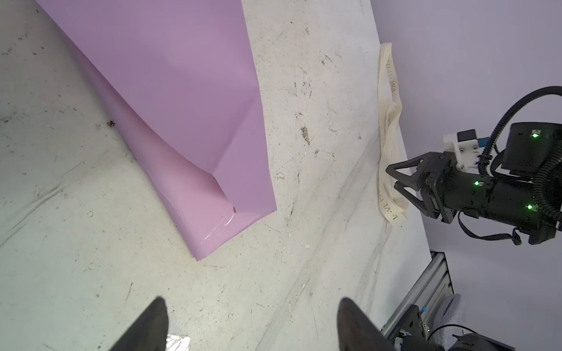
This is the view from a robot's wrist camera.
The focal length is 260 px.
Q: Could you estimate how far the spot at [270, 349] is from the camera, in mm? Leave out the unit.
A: 297
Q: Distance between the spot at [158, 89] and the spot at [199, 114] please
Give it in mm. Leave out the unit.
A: 35
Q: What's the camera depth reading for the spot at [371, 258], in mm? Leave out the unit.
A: 471
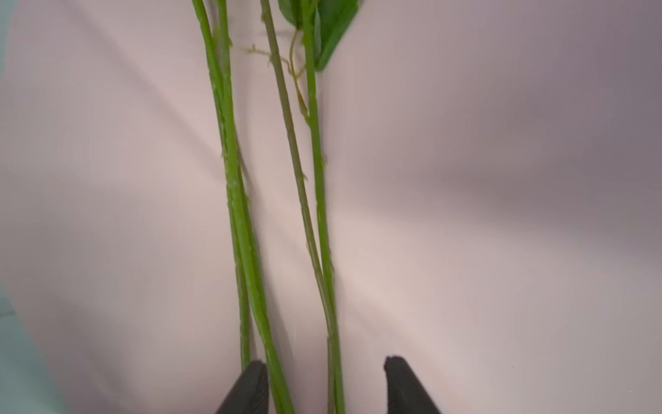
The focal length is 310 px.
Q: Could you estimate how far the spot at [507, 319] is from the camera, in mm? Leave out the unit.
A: 154
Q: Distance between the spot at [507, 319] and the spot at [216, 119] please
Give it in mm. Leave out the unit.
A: 197
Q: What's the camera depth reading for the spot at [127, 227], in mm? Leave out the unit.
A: 240
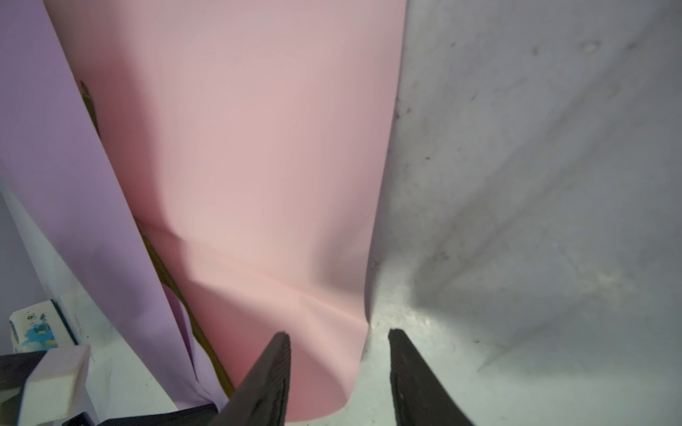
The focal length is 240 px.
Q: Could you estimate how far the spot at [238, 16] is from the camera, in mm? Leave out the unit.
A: 108
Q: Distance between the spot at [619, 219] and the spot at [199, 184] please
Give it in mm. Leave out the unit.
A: 179
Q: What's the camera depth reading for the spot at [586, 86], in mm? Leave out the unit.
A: 66
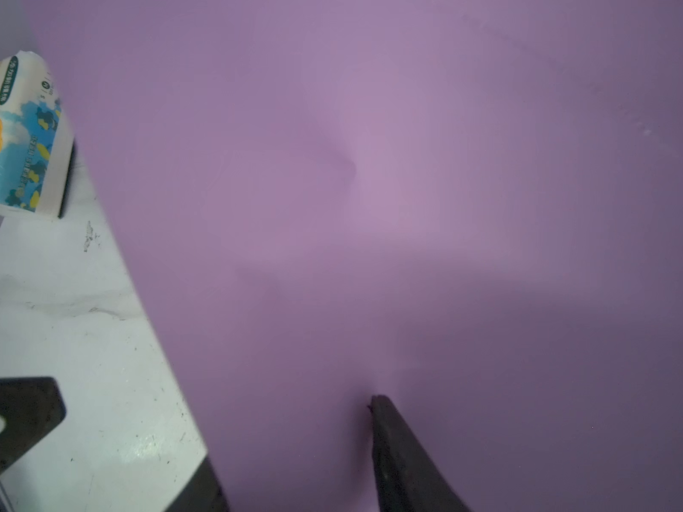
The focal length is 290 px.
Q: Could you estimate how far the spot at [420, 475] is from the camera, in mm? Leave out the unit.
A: 66
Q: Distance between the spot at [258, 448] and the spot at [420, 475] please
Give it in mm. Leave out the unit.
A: 45
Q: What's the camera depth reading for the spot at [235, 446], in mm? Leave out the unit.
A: 73
